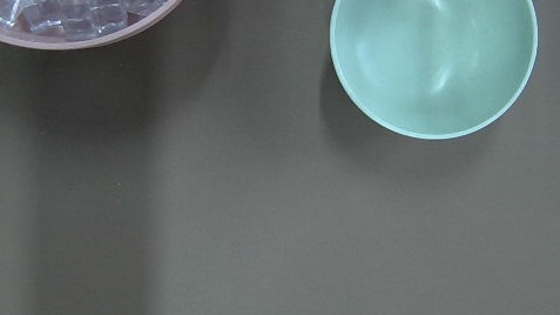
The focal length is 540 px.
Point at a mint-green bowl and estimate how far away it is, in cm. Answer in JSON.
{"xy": [433, 20], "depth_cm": 40.4}
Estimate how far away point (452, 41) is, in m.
0.403
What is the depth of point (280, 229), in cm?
40.6
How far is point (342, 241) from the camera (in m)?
0.407
